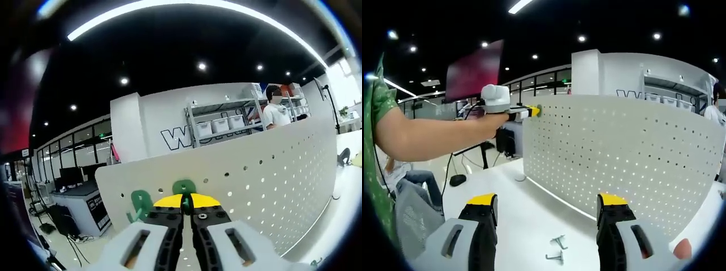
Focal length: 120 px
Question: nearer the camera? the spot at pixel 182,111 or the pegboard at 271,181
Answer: That's the pegboard at 271,181.

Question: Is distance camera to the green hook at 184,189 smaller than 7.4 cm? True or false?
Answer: False.

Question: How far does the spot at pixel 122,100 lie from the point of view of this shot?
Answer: I'd say 234 cm.

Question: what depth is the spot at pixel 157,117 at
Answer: 263 cm, roughly.

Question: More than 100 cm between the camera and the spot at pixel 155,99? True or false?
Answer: True.

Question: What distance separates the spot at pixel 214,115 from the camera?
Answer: The spot at pixel 214,115 sits about 270 cm away.

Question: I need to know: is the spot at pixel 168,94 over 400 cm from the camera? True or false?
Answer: False.

